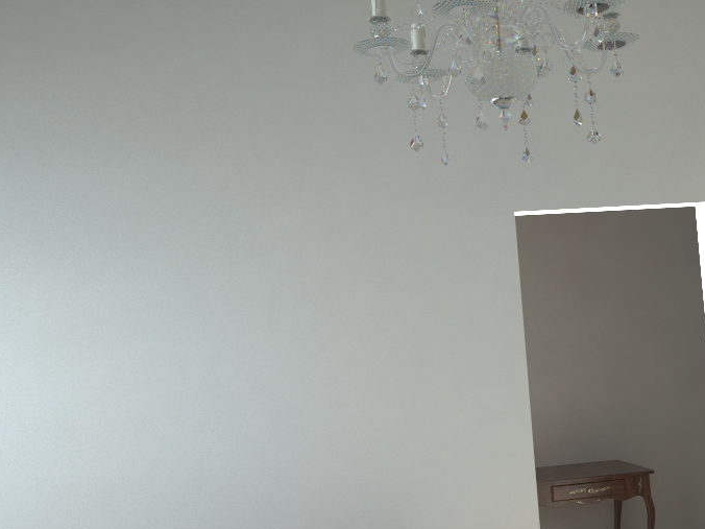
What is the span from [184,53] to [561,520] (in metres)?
3.52

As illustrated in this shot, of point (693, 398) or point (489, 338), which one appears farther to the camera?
point (693, 398)

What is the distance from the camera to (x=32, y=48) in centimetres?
384

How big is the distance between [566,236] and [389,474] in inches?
96.3

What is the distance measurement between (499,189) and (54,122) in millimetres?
1858

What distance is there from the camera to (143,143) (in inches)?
152

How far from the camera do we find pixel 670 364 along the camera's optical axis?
569 cm

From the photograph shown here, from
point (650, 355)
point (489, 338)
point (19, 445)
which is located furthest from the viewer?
point (650, 355)

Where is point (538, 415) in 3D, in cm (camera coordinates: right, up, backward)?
(114, -92, -557)

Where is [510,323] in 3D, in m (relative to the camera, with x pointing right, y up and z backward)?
(0.68, -0.26, -3.95)

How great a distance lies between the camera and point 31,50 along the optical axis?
3839mm

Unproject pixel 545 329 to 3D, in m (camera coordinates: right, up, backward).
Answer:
(1.19, -0.40, -5.62)

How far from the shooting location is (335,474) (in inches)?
150

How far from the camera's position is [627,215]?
5.75 meters

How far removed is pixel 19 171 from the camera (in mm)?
3788

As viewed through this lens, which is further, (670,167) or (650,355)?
(650,355)

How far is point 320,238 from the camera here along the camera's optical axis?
3891 millimetres

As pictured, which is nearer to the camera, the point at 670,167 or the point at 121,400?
the point at 121,400

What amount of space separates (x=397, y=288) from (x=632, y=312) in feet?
7.81

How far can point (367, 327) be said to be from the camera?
388 cm

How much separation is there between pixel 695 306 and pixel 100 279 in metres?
3.74

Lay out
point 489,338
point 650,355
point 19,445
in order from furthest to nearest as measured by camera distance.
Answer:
point 650,355, point 489,338, point 19,445

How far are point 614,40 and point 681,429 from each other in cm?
420
